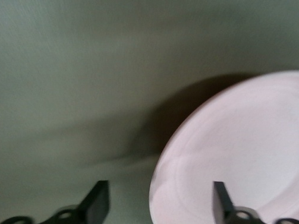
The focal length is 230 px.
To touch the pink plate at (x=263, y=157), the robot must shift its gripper ninety-six millimetres right, thirteen millimetres up and sixty millimetres forward.
